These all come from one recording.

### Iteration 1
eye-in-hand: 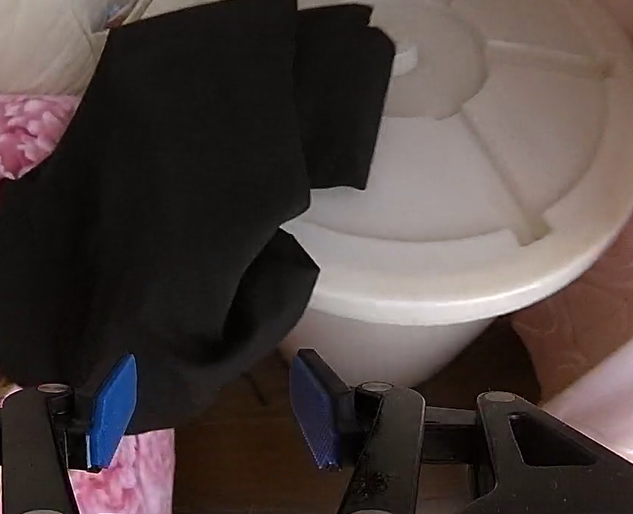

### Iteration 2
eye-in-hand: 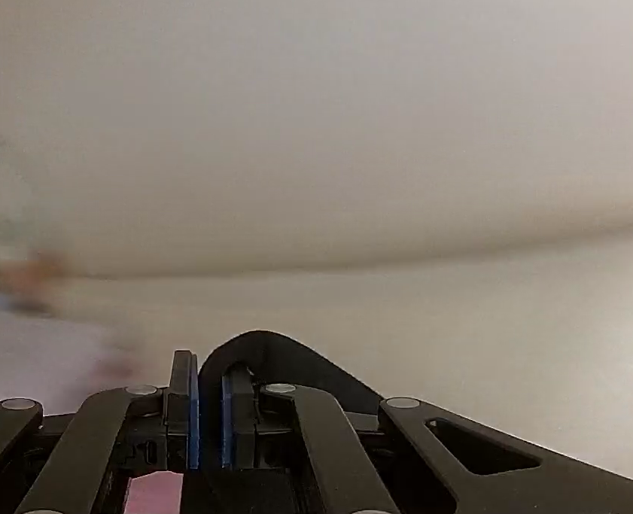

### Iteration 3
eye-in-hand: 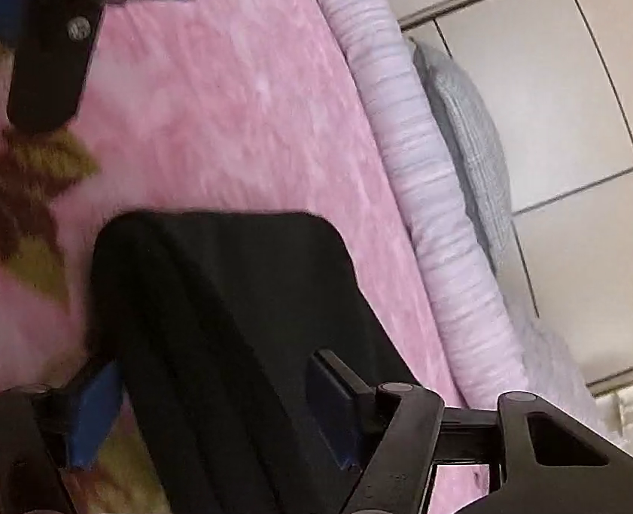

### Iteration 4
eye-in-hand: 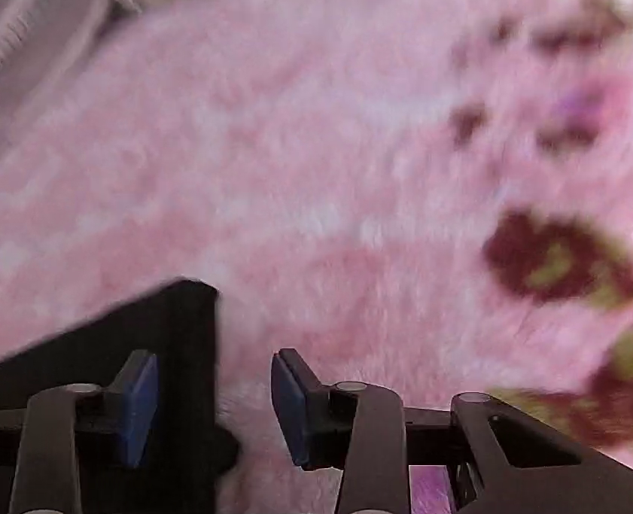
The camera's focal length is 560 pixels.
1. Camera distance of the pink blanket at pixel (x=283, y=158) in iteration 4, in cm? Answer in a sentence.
From where the picture was taken, the pink blanket at pixel (x=283, y=158) in iteration 4 is about 33.5 centimetres away.
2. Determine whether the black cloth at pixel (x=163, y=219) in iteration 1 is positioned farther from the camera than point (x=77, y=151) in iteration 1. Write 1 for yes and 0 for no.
0
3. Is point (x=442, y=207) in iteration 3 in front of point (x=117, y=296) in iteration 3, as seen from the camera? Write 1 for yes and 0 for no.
0
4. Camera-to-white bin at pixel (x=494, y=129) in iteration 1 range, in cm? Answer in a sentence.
The depth of the white bin at pixel (x=494, y=129) in iteration 1 is 43.5 centimetres.
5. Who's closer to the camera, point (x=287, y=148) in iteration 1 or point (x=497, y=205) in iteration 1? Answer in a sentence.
Between point (x=497, y=205) in iteration 1 and point (x=287, y=148) in iteration 1, the nearer to the camera turns out to be point (x=287, y=148) in iteration 1.
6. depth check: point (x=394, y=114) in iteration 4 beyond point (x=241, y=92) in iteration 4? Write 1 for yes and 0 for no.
0
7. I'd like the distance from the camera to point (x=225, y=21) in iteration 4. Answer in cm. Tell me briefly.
Point (x=225, y=21) in iteration 4 is at a depth of 57.5 centimetres.
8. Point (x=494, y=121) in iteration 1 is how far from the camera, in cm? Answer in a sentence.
As far as I can tell, point (x=494, y=121) in iteration 1 is 43.8 centimetres from the camera.
